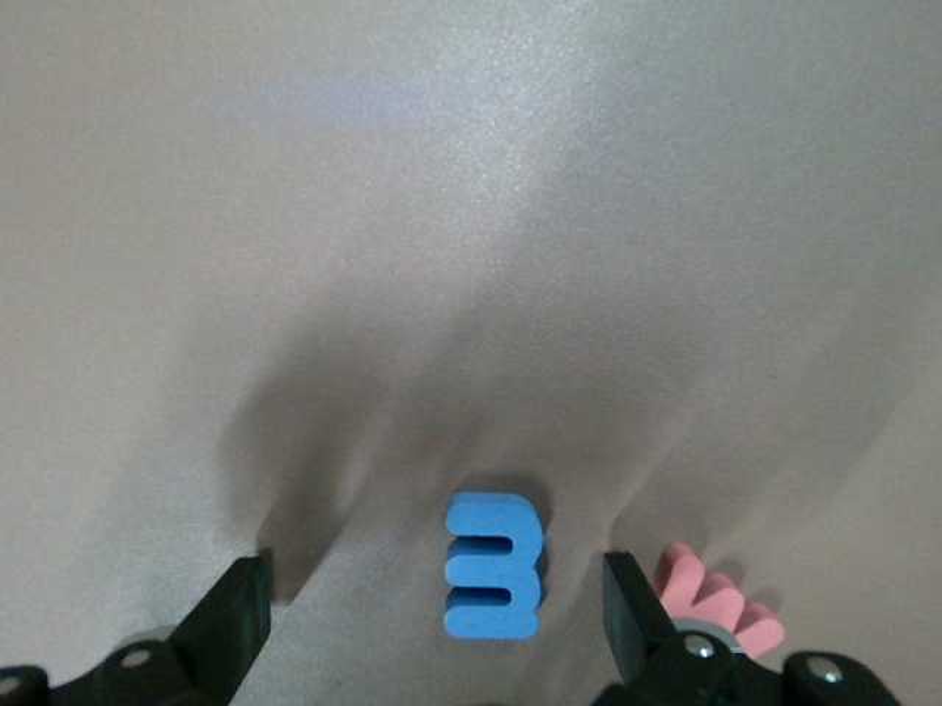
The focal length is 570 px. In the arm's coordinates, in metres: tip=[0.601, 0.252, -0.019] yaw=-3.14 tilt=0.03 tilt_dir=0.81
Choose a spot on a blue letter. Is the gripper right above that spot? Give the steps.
Blue letter: pixel (492, 568)
Going straight down, the gripper lands at: (436, 562)
Gap right in the picture ≈ 0.016 m
Gap up in the picture ≈ 0.009 m
Picture right, in the arm's axes = (cos(yaw), sin(yaw)) = (cos(-3.14), sin(-3.14)) = (-1.000, -0.002)
Picture up, in the arm's axes = (-sin(yaw), cos(yaw)) = (0.002, -1.000)
Move = gap right × picture right + gap up × picture up = 0.016 × (-1.000, -0.002) + 0.009 × (0.002, -1.000) = (-0.016, -0.009) m
Target = tip + move = (0.601, 0.252) + (-0.016, -0.009) = (0.585, 0.243) m
Length of the move = √((-0.016)² + (-0.009)²) = 0.018 m
Lined up (within 0.02 m)? 0.018 < 0.02, so yes
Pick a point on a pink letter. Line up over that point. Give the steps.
Pink letter: pixel (713, 596)
Going straight down, the gripper lands at: (436, 562)
Gap right in the picture ≈ 0.072 m
Gap up in the picture ≈ 0.001 m
Picture right, in the arm's axes = (cos(yaw), sin(yaw)) = (cos(-3.14), sin(-3.14)) = (-1.000, -0.002)
Picture up, in the arm's axes = (-sin(yaw), cos(yaw)) = (0.002, -1.000)
Move = gap right × picture right + gap up × picture up = 0.072 × (-1.000, -0.002) + 0.001 × (0.002, -1.000) = (-0.072, -0.001) m
Target = tip + move = (0.601, 0.252) + (-0.072, -0.001) = (0.529, 0.251) m
Length of the move = √((-0.072)² + (-0.001)²) = 0.072 m
Lined up before the move (within 0.02 m)? 0.072 ≥ 0.02, so no
